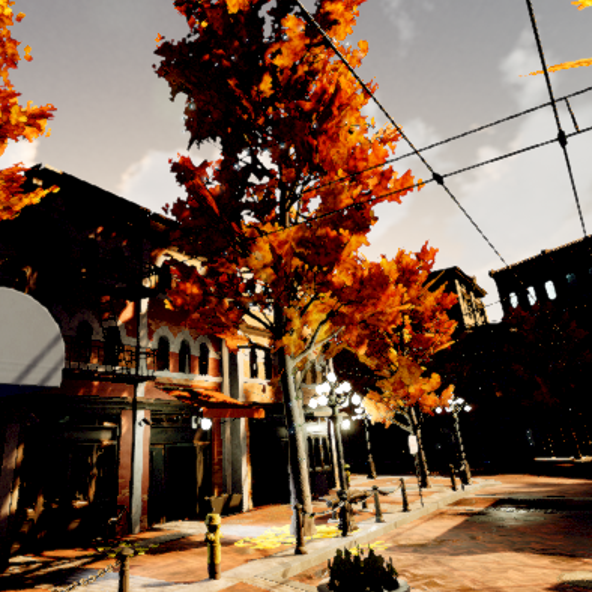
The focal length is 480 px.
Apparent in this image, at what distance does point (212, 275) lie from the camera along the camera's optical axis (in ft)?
60.3

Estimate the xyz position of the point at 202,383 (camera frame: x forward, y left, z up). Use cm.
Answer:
(1676, 331, -295)

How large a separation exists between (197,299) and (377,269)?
4.34 metres

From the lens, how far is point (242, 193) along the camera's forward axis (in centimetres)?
1640

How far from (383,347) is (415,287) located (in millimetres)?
2911

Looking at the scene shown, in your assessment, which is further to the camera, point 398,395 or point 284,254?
point 398,395

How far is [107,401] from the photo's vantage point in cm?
1321

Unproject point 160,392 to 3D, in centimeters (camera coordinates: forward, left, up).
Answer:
(1502, 428, -295)

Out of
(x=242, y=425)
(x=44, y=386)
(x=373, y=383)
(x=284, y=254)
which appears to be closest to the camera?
(x=44, y=386)

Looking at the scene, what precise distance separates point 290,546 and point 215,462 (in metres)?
6.08

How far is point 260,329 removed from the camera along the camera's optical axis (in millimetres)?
19358

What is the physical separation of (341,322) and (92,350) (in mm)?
6890

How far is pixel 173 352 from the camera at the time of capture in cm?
1583

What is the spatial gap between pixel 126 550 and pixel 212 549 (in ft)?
7.64

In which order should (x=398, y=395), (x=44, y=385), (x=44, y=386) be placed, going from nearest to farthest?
(x=44, y=385)
(x=44, y=386)
(x=398, y=395)

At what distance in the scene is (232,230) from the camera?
11.7 m

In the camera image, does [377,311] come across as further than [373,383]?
No

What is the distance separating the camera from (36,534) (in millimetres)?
11199

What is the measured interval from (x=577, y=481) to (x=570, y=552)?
14.5 metres

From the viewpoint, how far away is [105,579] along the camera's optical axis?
8.75m

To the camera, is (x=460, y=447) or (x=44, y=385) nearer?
(x=44, y=385)

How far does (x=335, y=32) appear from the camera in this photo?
1481cm

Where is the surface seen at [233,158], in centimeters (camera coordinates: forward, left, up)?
(1586, 217, 473)
